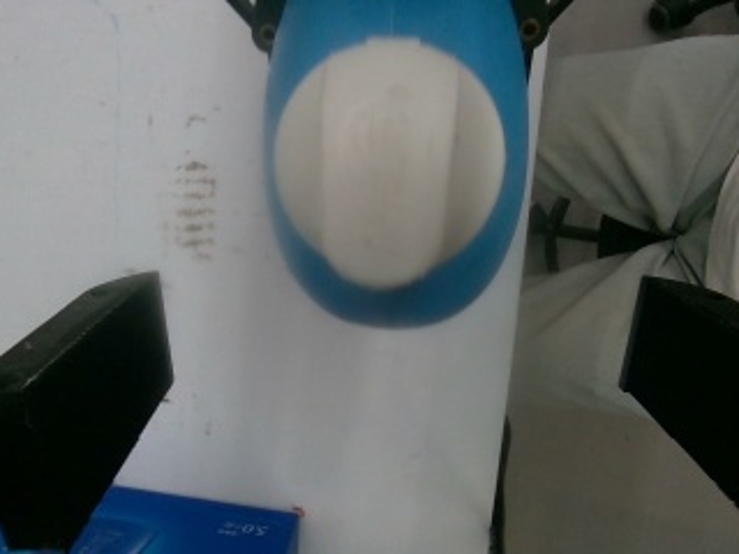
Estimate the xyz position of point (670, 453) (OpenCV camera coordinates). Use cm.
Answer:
(60.4, 35.5, 103.0)

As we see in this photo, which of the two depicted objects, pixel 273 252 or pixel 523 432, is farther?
pixel 523 432

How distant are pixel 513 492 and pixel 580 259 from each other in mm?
512

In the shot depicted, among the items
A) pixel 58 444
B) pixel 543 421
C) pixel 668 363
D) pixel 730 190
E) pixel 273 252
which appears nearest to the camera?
pixel 58 444

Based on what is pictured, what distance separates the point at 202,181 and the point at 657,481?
1.09m

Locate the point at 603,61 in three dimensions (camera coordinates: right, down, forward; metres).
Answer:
(0.212, -0.196, 0.464)

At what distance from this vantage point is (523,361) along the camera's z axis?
0.50 m

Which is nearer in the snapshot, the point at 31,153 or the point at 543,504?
the point at 31,153

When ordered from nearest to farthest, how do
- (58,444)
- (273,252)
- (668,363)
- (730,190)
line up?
(58,444) → (668,363) → (273,252) → (730,190)

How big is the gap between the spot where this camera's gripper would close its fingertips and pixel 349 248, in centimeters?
4.0

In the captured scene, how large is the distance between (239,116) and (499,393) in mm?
274

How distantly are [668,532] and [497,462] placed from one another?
0.93 m

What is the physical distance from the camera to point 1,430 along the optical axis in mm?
58

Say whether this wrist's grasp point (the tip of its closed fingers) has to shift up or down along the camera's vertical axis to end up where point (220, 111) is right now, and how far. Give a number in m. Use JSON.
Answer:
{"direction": "up", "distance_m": 0.126}

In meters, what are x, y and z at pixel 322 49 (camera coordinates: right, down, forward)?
(-0.008, -0.038, 0.084)

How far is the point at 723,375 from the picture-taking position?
0.246 ft

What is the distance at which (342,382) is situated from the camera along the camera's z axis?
372 millimetres

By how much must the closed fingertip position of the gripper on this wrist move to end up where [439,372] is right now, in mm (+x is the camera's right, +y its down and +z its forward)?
(47, 62, 254)

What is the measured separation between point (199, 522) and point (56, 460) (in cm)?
34.9

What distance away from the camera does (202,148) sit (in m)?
0.36

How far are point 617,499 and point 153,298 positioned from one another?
3.905ft

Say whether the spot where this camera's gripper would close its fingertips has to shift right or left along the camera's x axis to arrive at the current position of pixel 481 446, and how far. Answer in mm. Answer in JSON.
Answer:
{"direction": "right", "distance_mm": 78}

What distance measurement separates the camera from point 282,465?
1.253 feet

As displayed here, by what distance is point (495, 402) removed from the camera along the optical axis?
0.37 metres

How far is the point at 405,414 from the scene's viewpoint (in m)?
0.37

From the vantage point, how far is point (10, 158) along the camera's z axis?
0.37 m

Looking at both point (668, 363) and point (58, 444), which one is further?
point (668, 363)
